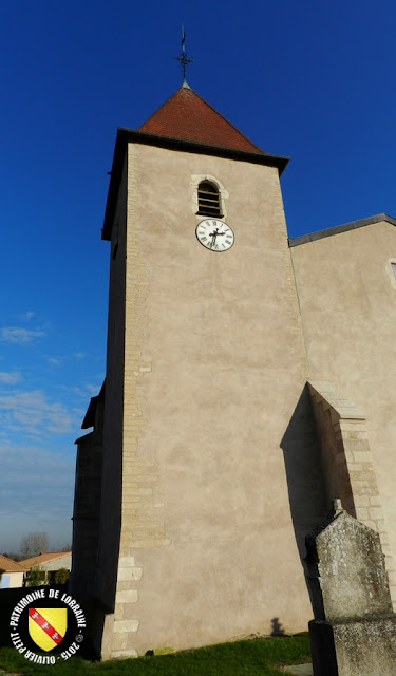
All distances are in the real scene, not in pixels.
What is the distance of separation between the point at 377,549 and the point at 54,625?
19.0 ft

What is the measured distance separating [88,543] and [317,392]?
7.06m

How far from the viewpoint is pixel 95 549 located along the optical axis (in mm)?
11828

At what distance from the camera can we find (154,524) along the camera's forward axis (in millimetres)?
7859

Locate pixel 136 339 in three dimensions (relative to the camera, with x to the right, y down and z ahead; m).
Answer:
(-1.21, 0.03, 9.25)

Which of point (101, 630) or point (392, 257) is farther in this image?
point (392, 257)

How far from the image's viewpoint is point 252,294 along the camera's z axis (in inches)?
415

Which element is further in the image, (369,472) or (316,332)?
(316,332)

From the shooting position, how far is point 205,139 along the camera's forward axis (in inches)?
499

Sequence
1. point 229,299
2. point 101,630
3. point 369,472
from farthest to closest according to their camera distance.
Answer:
point 229,299 > point 369,472 > point 101,630

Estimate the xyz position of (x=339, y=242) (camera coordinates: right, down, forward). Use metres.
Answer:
(3.52, -2.38, 11.66)

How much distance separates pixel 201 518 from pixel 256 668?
2497 millimetres

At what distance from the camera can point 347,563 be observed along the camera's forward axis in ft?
14.3

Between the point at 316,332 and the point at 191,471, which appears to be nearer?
the point at 191,471

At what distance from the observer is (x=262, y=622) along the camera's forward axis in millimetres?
7664

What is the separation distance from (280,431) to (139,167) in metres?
7.10

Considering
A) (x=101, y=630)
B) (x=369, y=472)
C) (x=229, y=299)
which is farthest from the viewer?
(x=229, y=299)

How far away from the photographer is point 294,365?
9.94 m

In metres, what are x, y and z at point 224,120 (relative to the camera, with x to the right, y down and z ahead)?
(0.81, -6.67, 14.42)

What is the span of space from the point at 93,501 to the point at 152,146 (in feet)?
30.6

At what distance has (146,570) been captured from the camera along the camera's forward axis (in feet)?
24.6

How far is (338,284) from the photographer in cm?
1115

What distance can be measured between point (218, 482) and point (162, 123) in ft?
32.0
